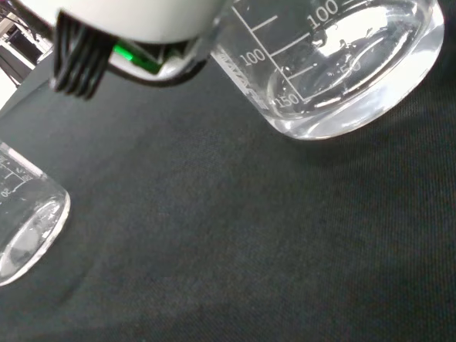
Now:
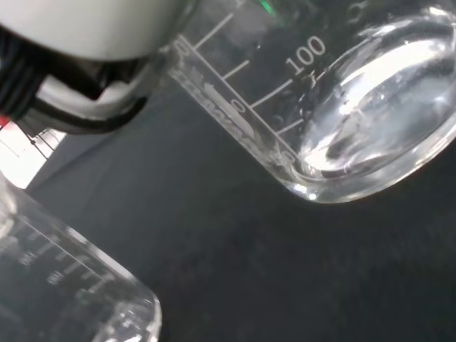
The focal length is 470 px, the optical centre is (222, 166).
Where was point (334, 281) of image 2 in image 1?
[197, 167]
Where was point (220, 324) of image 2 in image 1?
[112, 210]
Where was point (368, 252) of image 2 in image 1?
[225, 143]
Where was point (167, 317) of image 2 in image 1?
[76, 211]
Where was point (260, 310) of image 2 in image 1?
[142, 196]
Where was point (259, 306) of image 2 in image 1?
[142, 193]
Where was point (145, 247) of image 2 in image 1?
[73, 159]
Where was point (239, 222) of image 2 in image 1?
[146, 131]
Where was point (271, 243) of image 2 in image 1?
[164, 144]
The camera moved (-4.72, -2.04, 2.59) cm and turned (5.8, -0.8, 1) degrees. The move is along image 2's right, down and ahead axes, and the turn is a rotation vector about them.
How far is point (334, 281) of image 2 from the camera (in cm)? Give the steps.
Match in image 1: (197, 167)
Lens distortion: small
With the camera's turn undone = (197, 167) rotated by (-5.8, 0.8, -1) degrees = (204, 215)
Disparity in x = 204 − 334 = -130 px
Pixels from centre = 204 − 222 = -18 px
Depth = (focal length × move right − pixels from centre × move ahead) / disparity = (470 × (-4.72) − (-18) × 2.59) / (-130) = (-2218.4 − (-46.62)) / (-130) = -2171.78 / (-130) = 16.7 cm
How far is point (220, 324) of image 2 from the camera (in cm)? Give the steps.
Match in image 1: (112, 210)
Lens distortion: small
With the camera's turn undone = (112, 210) rotated by (-5.8, 0.8, -1) degrees = (119, 260)
Disparity in x = 119 − 220 = -101 px
Pixels from centre = 119 − 222 = -103 px
Depth = (focal length × move right − pixels from centre × move ahead) / disparity = (470 × (-4.72) − (-103) × 2.59) / (-101) = (-2218.4 − (-266.77)) / (-101) = -1951.63 / (-101) = 19.3 cm
